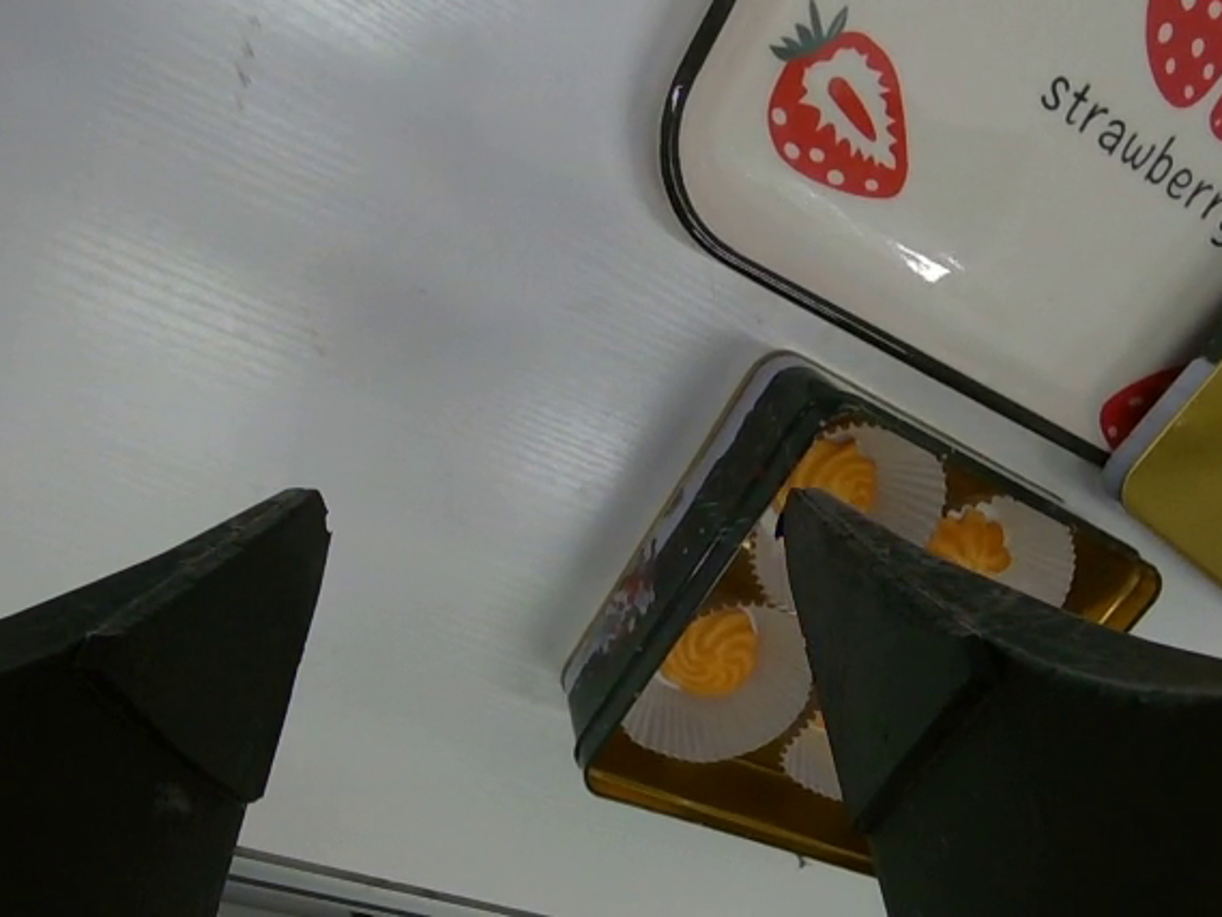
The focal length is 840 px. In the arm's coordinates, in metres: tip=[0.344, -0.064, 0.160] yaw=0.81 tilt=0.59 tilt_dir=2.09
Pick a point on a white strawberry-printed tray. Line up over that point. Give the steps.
White strawberry-printed tray: at (969, 110)
Going straight down, the gripper lands at: (488, 323)
Error right in the picture ≈ 0.164 m
Error up in the picture ≈ 0.068 m
Picture right, in the arm's axes = (cos(yaw), sin(yaw)) = (cos(0.81), sin(0.81)) = (0.689, 0.724)
Picture up, in the arm's axes = (-sin(yaw), cos(yaw)) = (-0.724, 0.689)
Move = error right × picture right + error up × picture up = 0.164 × (0.689, 0.724) + 0.068 × (-0.724, 0.689) = (0.064, 0.166) m
Target = tip + move = (0.344, -0.064) + (0.064, 0.166) = (0.408, 0.102) m
Distance to move = √(0.064² + 0.166²) = 0.178 m
Already lined up (within 0.02 m)? 0.178 ≥ 0.02, so no
